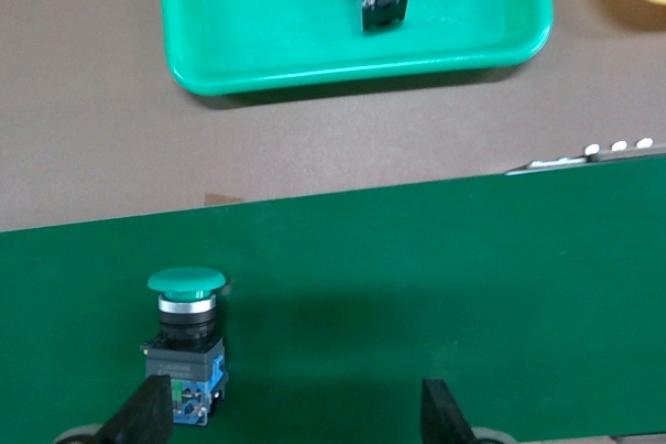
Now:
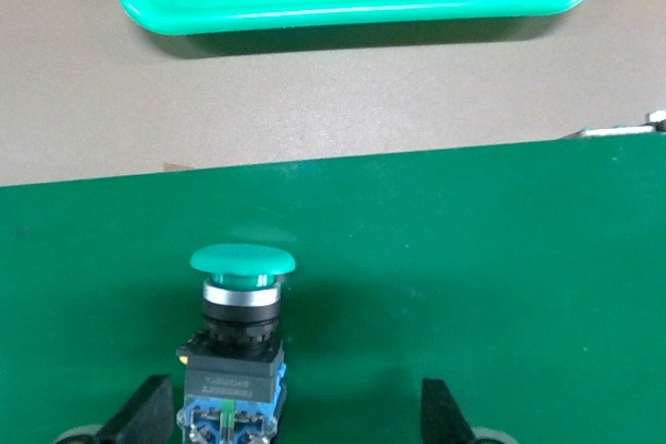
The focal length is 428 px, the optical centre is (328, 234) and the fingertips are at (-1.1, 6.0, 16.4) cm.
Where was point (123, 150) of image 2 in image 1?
[173, 184]
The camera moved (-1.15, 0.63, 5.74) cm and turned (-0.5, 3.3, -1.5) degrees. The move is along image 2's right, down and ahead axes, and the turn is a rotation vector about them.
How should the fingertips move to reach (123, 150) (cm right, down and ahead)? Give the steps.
Same point in image 1: (173, 184)
Lens distortion: small
With the camera's turn undone = (173, 184) rotated by (0.5, -3.3, 1.5) degrees = (146, 175)
Shift in y = 175 - 150 = 25 px
Pixels from centre = 175 - 234 = -59 px
Depth = (focal length * move down - pixels from centre * move ahead) / shift = (428 * 0.63 - (-59) * 5.74) / 25 = (269.64 - (-338.66)) / 25 = 608.3 / 25 = 24.3 cm
Right of the camera = (x - centre x) * depth / focal length = (123 - 328) * 24.3 / 428 = -11.6 cm
Down from the camera = (y - centre y) * depth / focal length = (150 - 234) * 24.3 / 428 = -4.8 cm
Offset = (right, down, depth) - fingertips = (-11.6, -4.8, 24.3) - (-1.1, 6.0, 16.4) = (-10.5, -10.8, 7.9) cm
Between the fingers? no
